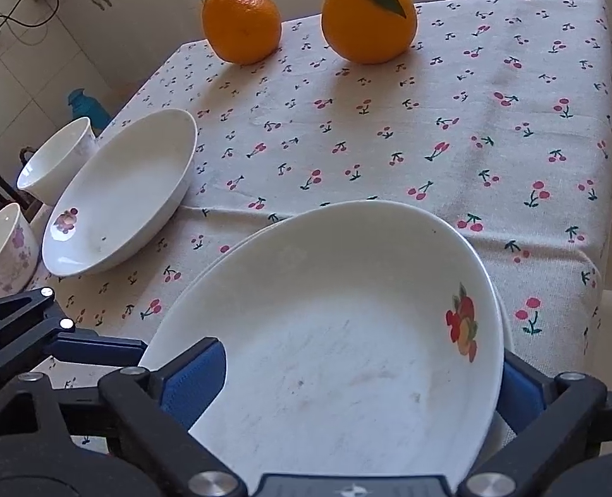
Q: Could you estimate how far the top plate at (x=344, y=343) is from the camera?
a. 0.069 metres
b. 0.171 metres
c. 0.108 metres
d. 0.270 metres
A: b
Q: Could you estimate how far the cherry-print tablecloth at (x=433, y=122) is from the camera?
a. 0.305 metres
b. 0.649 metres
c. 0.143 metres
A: a
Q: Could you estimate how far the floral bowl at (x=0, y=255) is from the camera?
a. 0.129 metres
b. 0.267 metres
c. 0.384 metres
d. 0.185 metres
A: c
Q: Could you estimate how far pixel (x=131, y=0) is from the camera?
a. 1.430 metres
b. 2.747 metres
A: a
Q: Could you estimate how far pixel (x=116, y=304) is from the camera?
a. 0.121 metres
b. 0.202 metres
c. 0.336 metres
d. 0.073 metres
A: c
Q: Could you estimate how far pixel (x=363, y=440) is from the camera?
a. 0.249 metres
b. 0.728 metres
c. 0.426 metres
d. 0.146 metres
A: d
